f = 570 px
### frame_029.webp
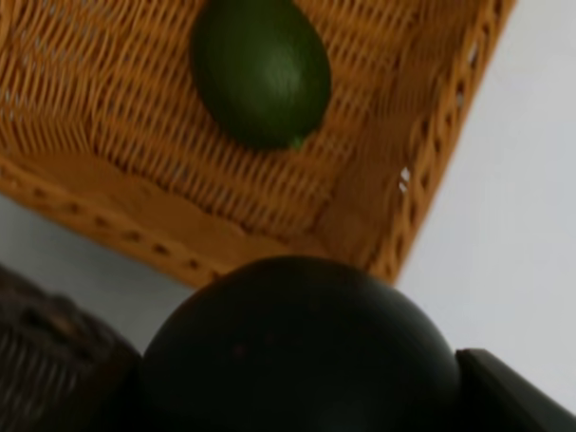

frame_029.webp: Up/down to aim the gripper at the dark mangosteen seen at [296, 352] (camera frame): up
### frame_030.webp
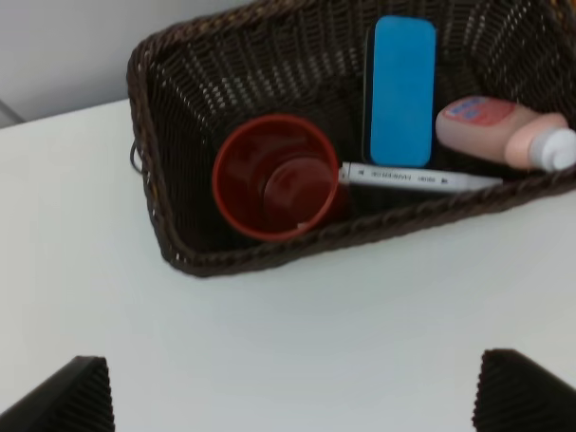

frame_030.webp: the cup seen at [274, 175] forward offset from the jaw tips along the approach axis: 0.324 m
